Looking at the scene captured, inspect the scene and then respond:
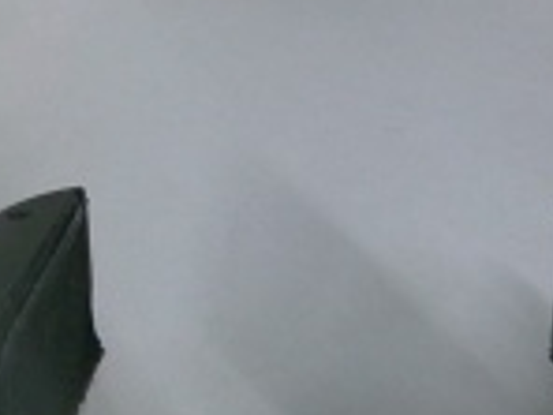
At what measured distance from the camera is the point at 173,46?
0.164 metres

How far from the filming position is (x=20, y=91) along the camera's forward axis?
17.0 cm

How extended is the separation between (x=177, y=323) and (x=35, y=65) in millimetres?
72

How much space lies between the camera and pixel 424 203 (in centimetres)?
13.4

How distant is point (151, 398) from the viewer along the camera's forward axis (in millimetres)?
131

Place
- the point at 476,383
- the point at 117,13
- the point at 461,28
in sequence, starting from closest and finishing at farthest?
1. the point at 476,383
2. the point at 461,28
3. the point at 117,13

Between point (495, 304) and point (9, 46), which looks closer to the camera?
point (495, 304)

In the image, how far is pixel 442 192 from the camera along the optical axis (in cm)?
13.4

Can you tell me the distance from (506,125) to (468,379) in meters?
0.044

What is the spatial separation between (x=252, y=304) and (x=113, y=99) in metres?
0.055

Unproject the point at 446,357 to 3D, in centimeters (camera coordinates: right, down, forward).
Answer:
(2.5, 2.2, 12.1)

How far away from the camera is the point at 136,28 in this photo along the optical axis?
170mm

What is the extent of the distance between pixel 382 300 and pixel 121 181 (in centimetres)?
5.6

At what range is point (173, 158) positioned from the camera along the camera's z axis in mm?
152

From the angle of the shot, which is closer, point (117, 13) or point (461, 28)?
point (461, 28)

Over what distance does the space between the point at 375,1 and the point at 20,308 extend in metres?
0.105

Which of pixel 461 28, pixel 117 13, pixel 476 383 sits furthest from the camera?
pixel 117 13

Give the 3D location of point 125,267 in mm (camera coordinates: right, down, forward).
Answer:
(-27, 11, 144)

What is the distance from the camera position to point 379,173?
138 millimetres

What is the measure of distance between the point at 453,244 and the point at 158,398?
53mm

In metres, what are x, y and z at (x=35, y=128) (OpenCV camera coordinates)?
(-0.049, -0.016, 0.164)

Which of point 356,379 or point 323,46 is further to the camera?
point 323,46

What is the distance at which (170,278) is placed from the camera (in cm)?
14.0
